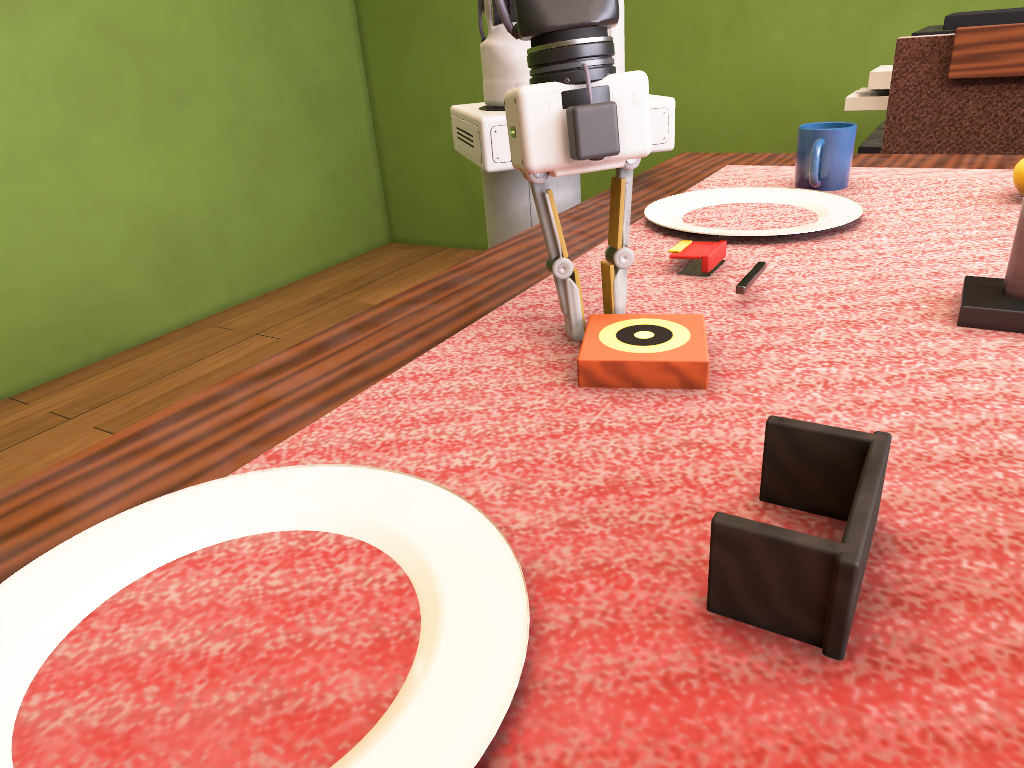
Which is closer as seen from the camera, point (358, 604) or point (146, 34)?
point (358, 604)

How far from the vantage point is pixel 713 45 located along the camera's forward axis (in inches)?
108.41

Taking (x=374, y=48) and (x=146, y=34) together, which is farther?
(x=374, y=48)

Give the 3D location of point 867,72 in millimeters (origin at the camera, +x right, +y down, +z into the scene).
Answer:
(1256, -1100, 2533)

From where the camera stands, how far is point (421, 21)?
11.014 ft

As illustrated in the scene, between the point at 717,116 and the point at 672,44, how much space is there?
0.332 meters

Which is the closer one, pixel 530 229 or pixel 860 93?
pixel 530 229

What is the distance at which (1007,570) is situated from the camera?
31.6 cm

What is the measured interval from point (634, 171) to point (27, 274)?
2359 millimetres

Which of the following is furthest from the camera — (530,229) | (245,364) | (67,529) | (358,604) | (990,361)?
(245,364)

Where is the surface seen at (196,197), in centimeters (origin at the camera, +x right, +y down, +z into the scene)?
(-130.1, -76.9, 295.6)

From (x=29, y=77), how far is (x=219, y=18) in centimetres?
82.6

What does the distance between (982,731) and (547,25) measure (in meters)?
0.462

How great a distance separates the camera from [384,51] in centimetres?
353.0

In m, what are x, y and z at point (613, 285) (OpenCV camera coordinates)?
(0.081, -0.079, 0.575)

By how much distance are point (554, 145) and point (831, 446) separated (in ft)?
0.953

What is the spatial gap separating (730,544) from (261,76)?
337.8 centimetres

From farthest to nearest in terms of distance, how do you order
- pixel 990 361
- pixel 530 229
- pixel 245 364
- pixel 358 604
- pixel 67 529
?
1. pixel 245 364
2. pixel 530 229
3. pixel 990 361
4. pixel 67 529
5. pixel 358 604

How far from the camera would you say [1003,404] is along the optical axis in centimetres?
44.5

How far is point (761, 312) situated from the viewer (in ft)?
2.010

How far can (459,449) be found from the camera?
44.6 cm

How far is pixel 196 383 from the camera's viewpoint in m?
2.461

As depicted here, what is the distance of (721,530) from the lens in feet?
0.943
